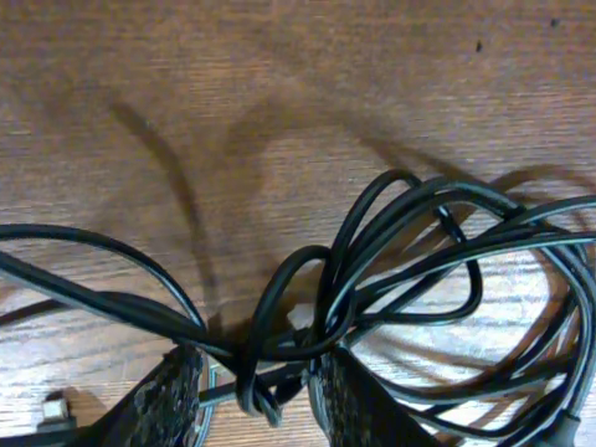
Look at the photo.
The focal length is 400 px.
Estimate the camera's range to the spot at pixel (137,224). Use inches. 4.7 inches
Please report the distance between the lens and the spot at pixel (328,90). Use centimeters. 12.1 centimeters
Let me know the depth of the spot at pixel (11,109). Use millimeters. 107 millimeters
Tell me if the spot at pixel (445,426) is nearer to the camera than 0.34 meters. yes
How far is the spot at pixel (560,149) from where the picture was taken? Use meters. 0.138 meters
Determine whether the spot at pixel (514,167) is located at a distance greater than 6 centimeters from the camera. yes
